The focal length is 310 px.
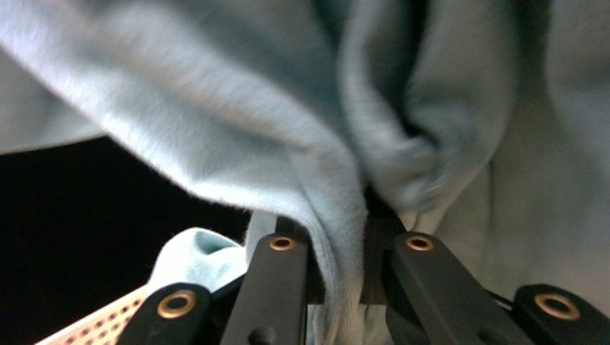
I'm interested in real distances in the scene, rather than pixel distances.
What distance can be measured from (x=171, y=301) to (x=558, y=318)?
6.7cm

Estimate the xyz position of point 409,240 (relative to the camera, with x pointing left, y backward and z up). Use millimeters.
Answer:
(-25, -73, -16)

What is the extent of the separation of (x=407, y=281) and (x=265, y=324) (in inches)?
1.23

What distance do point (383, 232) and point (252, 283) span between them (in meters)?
0.037

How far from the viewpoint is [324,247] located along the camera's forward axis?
0.243 ft

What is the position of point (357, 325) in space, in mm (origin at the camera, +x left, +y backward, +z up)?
(-14, -80, -39)

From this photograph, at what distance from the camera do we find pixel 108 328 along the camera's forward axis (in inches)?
15.53

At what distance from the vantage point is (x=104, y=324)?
393 millimetres

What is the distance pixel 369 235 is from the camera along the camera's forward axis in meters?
0.080

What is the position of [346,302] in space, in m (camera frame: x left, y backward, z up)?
(-0.011, -0.078, -0.032)

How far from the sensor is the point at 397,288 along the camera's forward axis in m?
0.072

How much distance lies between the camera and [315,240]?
0.243 feet

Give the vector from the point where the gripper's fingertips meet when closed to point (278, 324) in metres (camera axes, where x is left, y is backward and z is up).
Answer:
(0.013, 0.061, -0.017)

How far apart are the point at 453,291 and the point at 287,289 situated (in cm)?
3.1

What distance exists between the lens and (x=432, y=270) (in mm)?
63

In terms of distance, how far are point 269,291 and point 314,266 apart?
0.063 ft

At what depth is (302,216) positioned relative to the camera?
0.075 meters

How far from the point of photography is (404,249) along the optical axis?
7.0 centimetres
